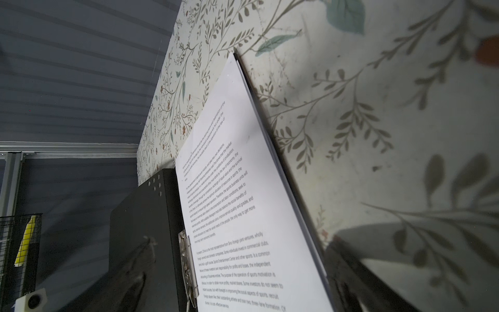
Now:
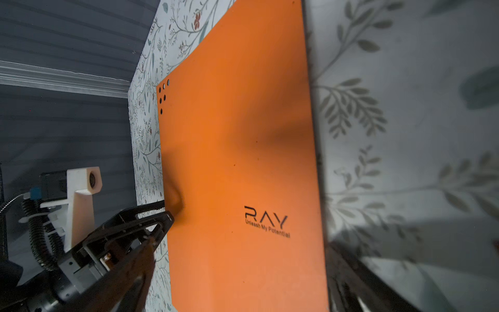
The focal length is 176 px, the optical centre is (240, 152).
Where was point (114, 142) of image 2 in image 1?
[125, 193]
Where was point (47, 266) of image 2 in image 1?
moved
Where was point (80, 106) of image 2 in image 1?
[101, 168]
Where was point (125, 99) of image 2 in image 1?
[135, 158]
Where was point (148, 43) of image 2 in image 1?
[148, 117]
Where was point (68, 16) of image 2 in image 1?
[98, 109]
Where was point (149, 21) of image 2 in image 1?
[150, 103]
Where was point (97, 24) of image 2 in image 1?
[116, 110]
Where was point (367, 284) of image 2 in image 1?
on the gripper
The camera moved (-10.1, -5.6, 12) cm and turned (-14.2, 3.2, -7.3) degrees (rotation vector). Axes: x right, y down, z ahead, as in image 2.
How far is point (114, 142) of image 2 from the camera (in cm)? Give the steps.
In image 1: (125, 193)
Lens distortion: small
With the camera's turn undone = (125, 193) rotated by (14.2, -3.2, 7.3) degrees = (111, 134)
Disparity in y = 134 − 142 = -8 px, too small to triangulate
Estimated depth ≈ 62.6 cm
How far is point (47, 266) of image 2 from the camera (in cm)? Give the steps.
In image 1: it moved, so can't triangulate
Estimated depth ≈ 19.0 cm
